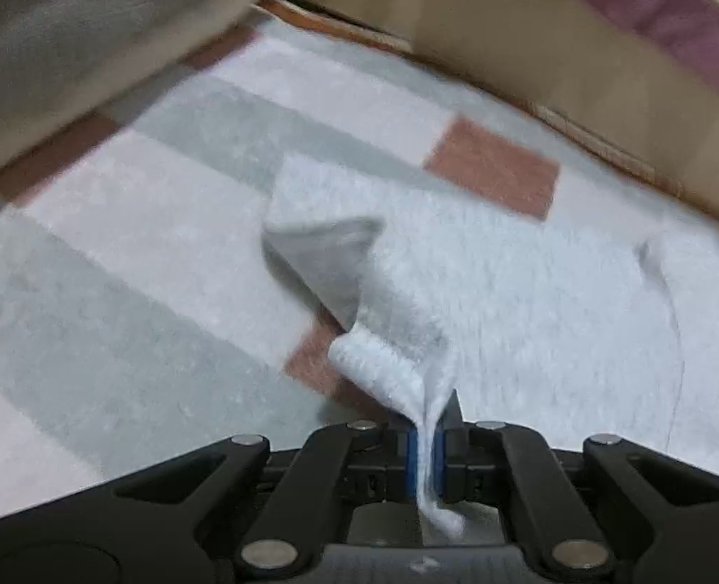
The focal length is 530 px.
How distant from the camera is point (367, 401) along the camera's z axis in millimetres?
177

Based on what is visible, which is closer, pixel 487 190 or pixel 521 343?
pixel 521 343

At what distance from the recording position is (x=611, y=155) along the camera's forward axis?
0.305 m

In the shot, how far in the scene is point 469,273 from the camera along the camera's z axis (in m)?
0.203

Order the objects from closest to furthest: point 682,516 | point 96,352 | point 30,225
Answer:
point 682,516, point 96,352, point 30,225

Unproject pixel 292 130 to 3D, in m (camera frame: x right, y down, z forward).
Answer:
(-0.034, -0.080, 0.256)

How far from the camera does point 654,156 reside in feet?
1.006

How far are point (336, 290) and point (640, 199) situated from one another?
213 millimetres

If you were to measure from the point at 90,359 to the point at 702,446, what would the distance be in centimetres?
23.5

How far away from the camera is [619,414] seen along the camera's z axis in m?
0.180

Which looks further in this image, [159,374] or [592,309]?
[592,309]

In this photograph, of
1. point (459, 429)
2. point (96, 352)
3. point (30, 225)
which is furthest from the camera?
point (30, 225)

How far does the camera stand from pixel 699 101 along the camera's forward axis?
0.266 metres

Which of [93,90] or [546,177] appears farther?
[546,177]

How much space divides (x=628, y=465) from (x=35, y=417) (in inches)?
6.60

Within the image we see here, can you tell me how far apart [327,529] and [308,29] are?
33.1cm

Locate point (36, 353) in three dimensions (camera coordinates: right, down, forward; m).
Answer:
(-0.114, 0.022, 0.160)

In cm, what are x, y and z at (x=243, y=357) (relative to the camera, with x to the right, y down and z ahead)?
(-4.0, 2.2, 17.7)

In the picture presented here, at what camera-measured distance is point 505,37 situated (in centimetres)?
30.6

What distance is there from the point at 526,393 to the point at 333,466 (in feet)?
0.358

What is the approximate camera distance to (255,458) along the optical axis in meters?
0.093

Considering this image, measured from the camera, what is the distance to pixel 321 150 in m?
0.251

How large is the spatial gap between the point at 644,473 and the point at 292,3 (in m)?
0.378
